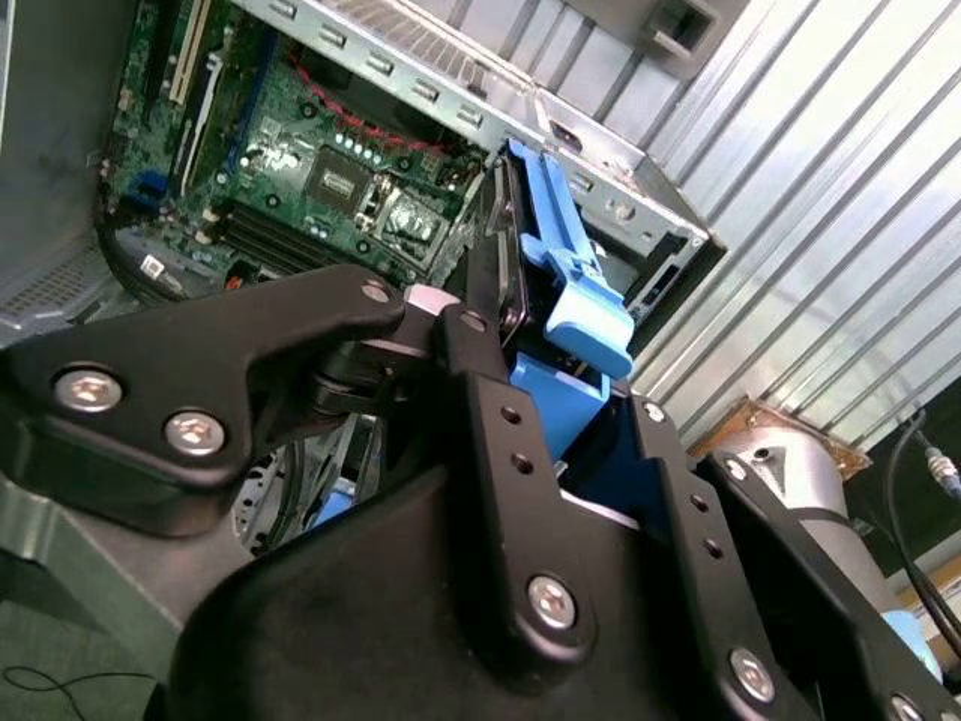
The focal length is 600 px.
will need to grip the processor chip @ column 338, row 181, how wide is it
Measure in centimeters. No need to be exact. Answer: 4 centimeters
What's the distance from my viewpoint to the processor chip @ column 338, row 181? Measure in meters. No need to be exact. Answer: 0.43 meters
